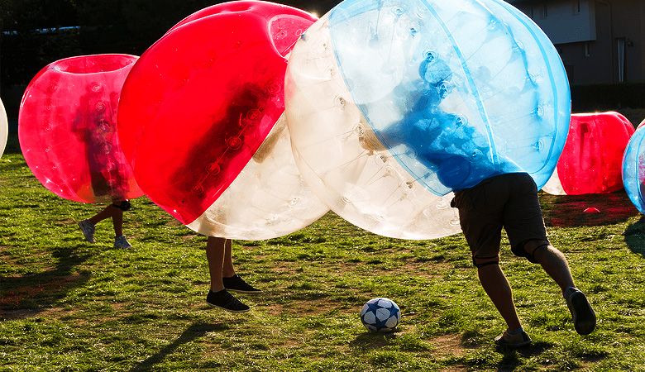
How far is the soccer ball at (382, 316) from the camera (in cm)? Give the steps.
Edge pixels: (359, 314), (400, 314)
Physical size ≈ 29.2 cm
Apparent size = 400 - 359 = 41 px
Focal length ≈ 830 px
Distance = focal length * physical size / apparent size = 830 * 29.2 / 41 = 591.1 cm
